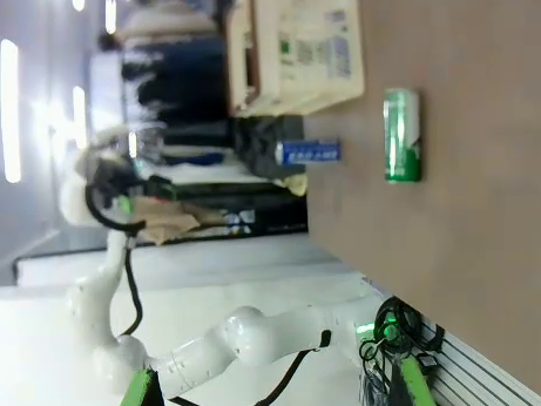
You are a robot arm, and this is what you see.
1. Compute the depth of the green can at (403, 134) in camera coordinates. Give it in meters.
0.580m.
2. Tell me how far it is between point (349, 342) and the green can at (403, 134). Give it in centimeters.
54.6cm.
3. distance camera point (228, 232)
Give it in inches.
72.2in.
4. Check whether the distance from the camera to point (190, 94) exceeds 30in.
Yes.
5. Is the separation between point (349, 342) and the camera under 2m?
Yes.
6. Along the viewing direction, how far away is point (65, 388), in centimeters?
152.9cm.
